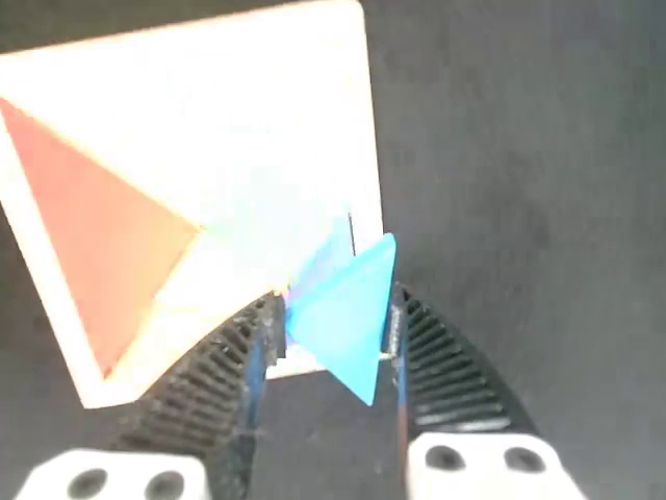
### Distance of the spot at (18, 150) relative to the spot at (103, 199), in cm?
~2.8 cm

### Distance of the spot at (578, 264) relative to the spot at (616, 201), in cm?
~2.9 cm

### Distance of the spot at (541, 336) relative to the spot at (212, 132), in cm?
~16.0 cm

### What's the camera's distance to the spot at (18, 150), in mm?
That's 147 mm.

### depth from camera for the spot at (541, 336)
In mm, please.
Close to 206 mm.

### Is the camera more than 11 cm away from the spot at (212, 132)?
yes

